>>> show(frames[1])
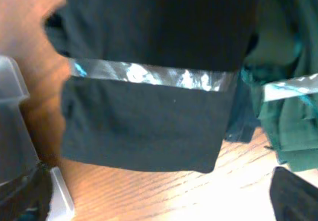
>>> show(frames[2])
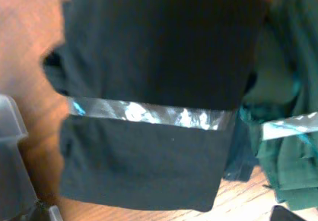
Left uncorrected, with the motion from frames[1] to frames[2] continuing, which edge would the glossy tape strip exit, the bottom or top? bottom
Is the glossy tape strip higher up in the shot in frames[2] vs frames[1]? no
